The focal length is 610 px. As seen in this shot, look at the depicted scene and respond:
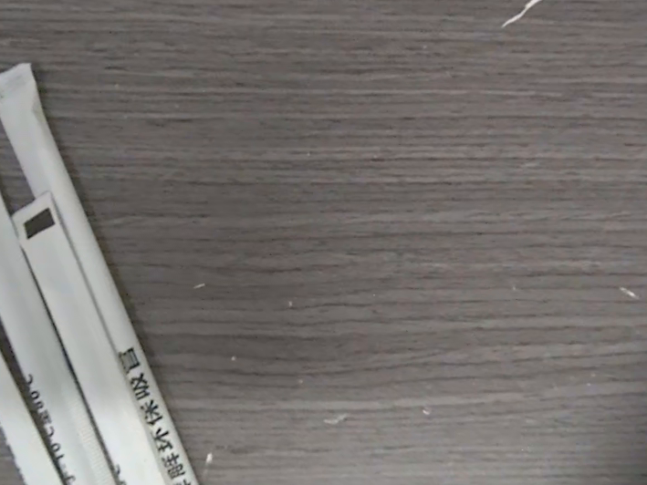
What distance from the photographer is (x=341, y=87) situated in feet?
0.595

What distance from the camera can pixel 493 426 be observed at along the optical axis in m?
0.179

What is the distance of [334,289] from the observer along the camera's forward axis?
0.580 feet

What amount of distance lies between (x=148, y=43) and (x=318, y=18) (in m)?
0.050

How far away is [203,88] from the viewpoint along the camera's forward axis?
17.7cm

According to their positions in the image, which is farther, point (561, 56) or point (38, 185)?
point (561, 56)

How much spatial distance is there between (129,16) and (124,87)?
1.9 centimetres

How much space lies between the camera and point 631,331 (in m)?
0.185

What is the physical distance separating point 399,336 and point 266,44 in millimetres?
88

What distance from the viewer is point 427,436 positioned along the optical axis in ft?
0.580

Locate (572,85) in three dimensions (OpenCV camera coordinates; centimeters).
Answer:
(7.2, -4.3, 18.9)

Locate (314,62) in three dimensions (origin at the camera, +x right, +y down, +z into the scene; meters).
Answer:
(-0.003, -0.049, 0.181)

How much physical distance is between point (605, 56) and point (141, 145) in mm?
138

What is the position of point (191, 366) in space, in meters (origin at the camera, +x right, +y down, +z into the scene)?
(-0.038, 0.033, 0.171)

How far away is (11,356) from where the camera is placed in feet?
0.547

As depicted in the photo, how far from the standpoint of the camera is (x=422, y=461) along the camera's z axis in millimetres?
176

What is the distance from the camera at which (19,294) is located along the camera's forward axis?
0.546ft

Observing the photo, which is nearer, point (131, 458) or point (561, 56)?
point (131, 458)

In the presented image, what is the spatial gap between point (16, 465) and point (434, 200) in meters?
0.139

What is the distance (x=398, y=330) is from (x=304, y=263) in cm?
3.3
